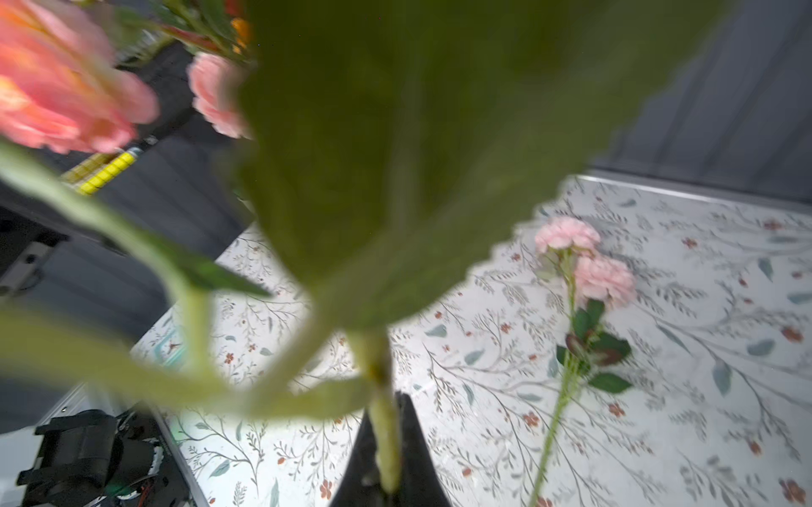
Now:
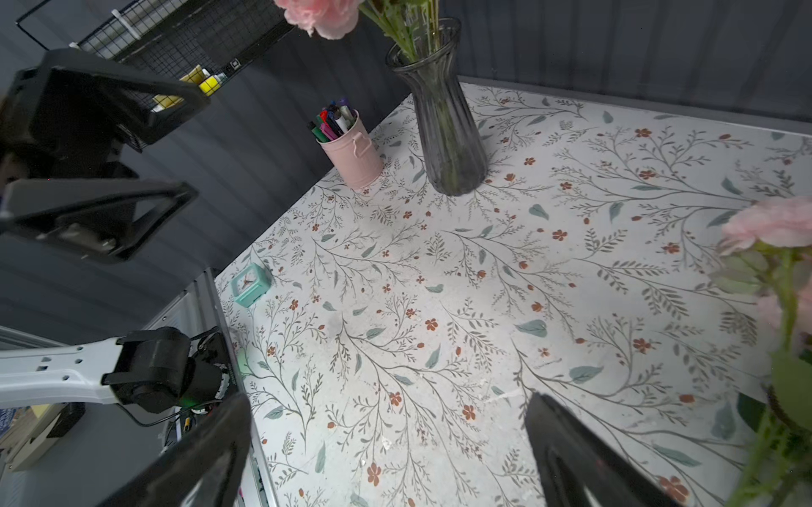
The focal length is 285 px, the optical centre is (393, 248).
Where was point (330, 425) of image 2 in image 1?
[280, 461]
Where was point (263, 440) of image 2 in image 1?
[210, 500]
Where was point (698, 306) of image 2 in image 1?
[535, 294]
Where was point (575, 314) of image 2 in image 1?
[465, 315]
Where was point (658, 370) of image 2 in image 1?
[517, 342]
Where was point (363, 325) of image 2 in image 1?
hidden
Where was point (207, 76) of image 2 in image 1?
[120, 153]
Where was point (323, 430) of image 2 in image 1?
[274, 468]
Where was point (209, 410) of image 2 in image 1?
[142, 490]
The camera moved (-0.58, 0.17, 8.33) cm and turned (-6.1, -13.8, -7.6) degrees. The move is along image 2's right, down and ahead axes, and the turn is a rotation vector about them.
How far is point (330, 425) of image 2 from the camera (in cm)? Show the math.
Same point in image 1: (280, 461)
Lens distortion: small, but non-square pixels can throw off triangulation
Depth ≈ 36.1 cm
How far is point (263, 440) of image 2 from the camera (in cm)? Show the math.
Same point in image 1: (210, 500)
Lens distortion: small, but non-square pixels can throw off triangulation
Depth ≈ 38.6 cm
